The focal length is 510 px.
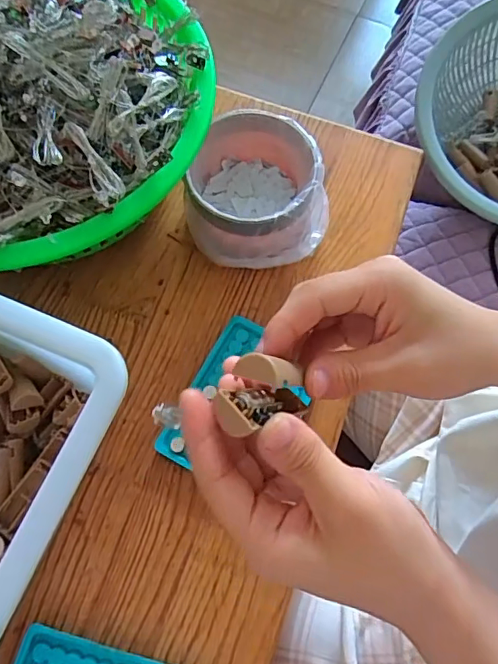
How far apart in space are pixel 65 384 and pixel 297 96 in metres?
1.045

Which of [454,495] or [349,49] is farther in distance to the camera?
[349,49]

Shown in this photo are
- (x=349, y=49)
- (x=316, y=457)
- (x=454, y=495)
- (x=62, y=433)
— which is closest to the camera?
(x=316, y=457)

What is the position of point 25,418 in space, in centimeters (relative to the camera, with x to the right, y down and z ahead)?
(-15.6, 5.7, 37.4)

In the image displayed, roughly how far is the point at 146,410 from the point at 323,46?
1.181 metres

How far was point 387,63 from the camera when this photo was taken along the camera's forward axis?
2.452 feet

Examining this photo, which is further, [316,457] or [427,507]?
[427,507]

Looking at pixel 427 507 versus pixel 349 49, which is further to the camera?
pixel 349 49

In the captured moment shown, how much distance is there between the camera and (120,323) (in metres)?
0.470

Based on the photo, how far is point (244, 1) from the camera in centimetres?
129.9

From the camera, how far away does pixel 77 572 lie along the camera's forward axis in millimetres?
412

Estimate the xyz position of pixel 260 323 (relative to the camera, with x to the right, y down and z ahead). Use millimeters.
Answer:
(12, -12, 471)

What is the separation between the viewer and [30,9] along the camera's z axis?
0.386 metres

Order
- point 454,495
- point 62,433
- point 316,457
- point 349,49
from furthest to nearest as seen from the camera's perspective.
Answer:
point 349,49, point 454,495, point 62,433, point 316,457

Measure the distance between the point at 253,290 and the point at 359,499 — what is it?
302 mm

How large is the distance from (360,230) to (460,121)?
28.0 centimetres

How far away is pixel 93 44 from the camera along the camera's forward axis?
36.3 cm

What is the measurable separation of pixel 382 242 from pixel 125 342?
0.867ft

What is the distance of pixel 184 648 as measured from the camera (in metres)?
0.399

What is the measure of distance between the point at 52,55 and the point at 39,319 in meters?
0.191

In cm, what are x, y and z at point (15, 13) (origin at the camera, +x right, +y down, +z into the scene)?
(-18.4, -25.4, 38.7)

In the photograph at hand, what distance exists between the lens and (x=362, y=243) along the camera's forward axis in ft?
1.613

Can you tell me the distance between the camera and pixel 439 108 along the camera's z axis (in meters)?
0.638
